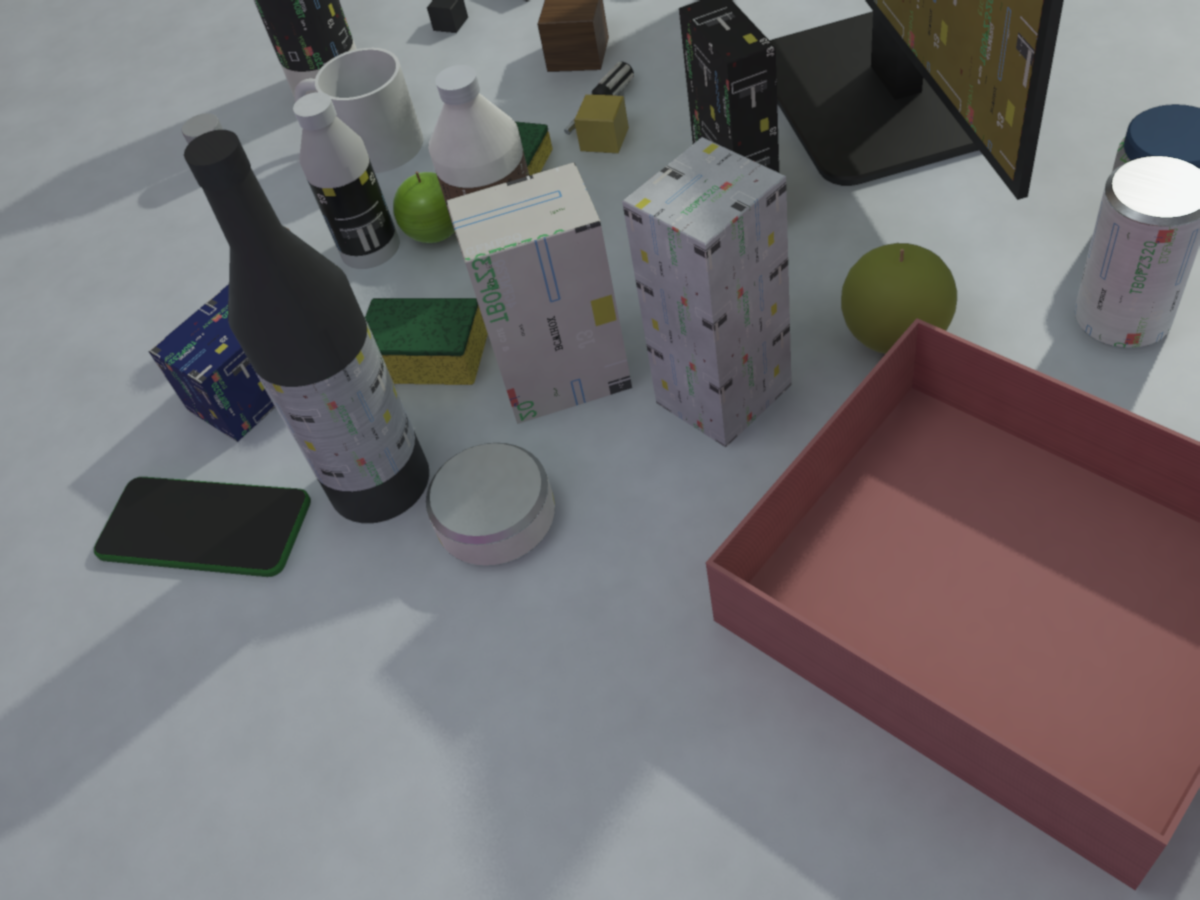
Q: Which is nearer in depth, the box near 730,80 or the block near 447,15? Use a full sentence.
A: Checking the box near 730,80 against the block near 447,15, the one with less depth is the box.
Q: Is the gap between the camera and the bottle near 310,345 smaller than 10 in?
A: No.
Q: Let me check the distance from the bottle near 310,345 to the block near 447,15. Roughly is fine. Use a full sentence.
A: From the bottle near 310,345 to the block near 447,15 it is 25 in.
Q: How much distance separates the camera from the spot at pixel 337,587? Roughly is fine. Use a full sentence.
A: From where the picture was taken, the spot at pixel 337,587 is about 31 in away.
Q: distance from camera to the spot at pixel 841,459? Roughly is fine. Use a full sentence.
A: The distance from the camera to the spot at pixel 841,459 comes out to 31 in.
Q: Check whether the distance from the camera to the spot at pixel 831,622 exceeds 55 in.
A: No.
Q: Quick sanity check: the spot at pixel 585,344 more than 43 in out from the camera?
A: No.
